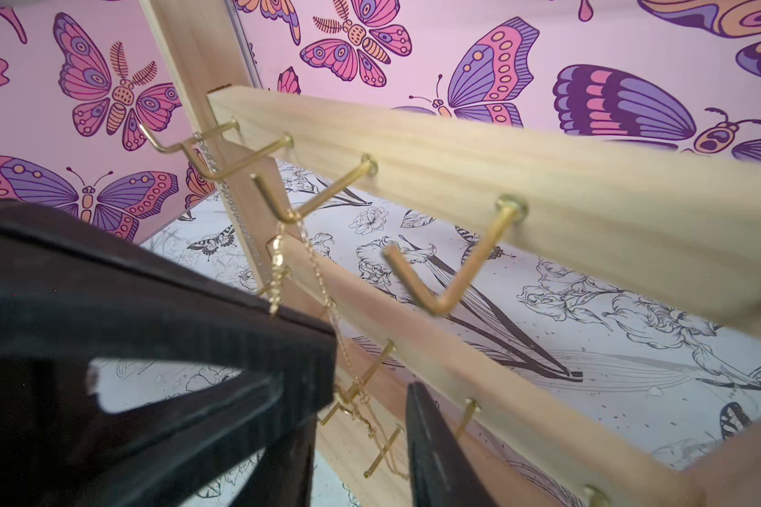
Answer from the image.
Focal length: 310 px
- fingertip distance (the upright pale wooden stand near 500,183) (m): 0.07
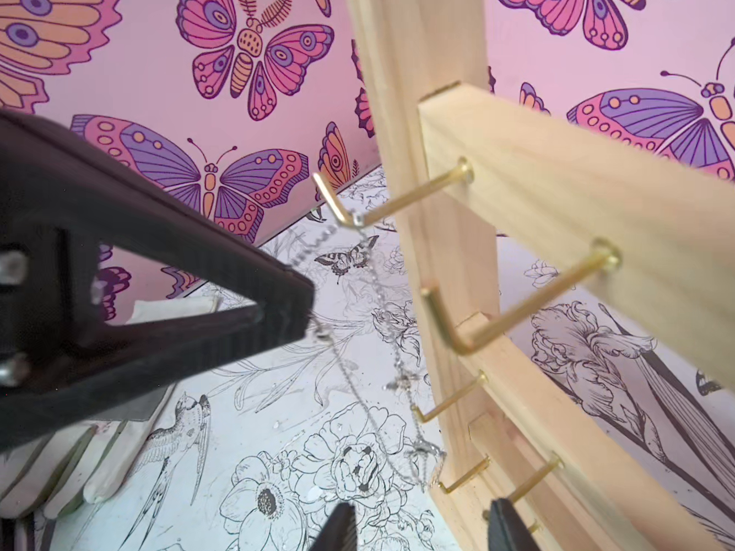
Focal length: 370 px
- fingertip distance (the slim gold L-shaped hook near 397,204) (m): 0.08
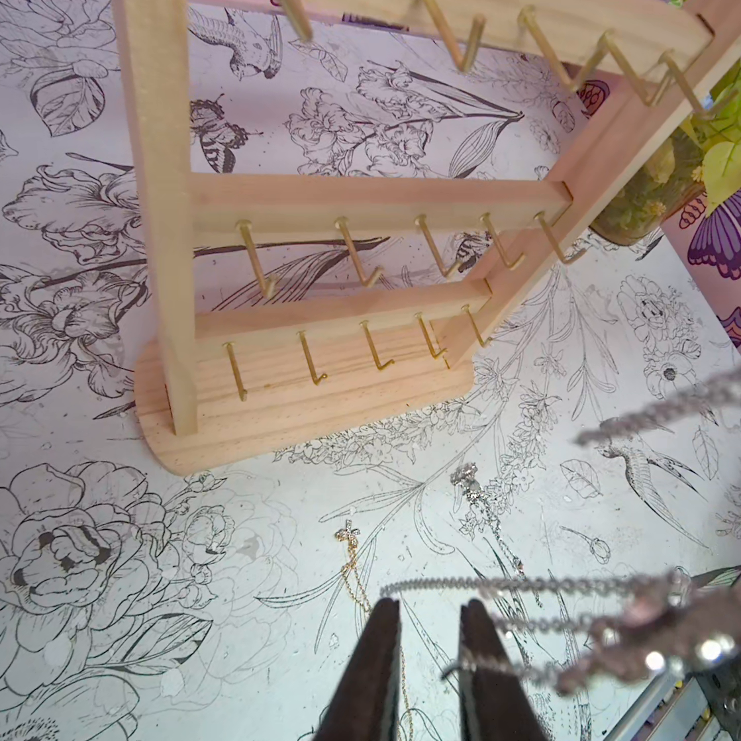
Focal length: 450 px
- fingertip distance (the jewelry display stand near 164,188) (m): 0.14
